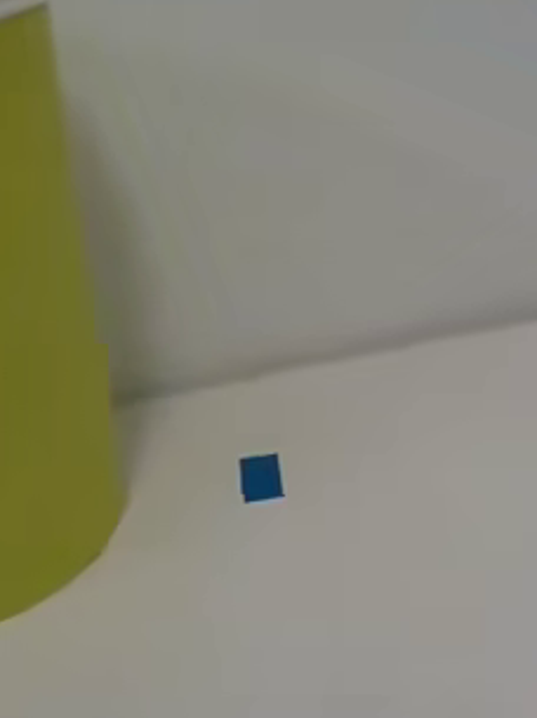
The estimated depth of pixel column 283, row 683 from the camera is 326 mm.
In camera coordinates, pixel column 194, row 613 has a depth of 365 mm.
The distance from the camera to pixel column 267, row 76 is 461 mm.
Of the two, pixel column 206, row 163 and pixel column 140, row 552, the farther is pixel column 206, row 163.
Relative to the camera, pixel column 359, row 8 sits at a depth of 452 mm.
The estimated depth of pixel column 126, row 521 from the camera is 427 mm.
